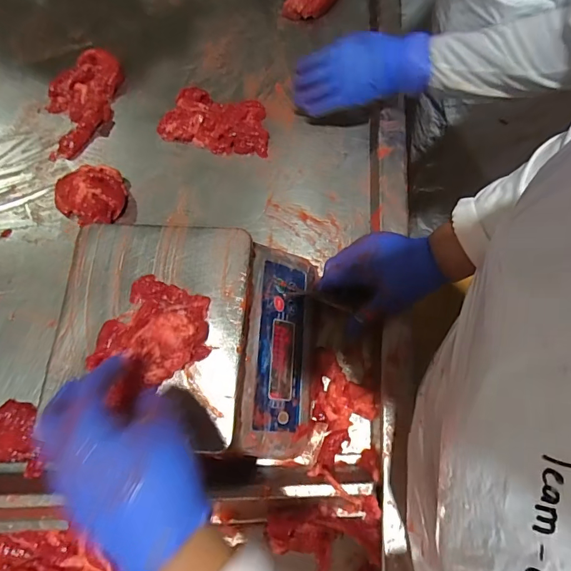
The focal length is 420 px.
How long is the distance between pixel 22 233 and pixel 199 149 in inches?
11.21

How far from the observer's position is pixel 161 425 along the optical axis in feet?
0.90

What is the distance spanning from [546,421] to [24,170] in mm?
725

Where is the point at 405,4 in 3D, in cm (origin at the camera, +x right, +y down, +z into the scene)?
(29.6, -69.5, 102.8)

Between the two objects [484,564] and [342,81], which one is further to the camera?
[342,81]

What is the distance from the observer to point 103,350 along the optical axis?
0.39 metres

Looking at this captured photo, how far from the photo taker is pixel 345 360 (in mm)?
516

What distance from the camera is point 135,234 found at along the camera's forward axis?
0.45 metres

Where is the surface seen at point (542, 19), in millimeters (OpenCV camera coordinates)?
(270, -279, 436)

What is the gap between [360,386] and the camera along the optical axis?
49.9cm

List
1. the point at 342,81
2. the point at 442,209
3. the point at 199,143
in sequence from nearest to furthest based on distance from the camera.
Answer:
the point at 342,81 → the point at 199,143 → the point at 442,209

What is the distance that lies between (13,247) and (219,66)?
422 mm

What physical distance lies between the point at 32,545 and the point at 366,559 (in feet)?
1.17

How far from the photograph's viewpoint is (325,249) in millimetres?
567

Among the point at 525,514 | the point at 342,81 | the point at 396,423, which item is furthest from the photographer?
the point at 342,81

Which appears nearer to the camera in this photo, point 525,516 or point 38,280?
point 525,516

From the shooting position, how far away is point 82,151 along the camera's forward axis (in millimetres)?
642

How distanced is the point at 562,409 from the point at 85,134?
0.70 metres

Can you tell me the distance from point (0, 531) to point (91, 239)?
332 mm

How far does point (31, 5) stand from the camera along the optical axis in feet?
2.60

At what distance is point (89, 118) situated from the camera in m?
0.64

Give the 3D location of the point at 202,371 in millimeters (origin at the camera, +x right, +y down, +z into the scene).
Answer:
(-79, 82, 395)

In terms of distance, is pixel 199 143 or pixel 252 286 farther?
pixel 199 143
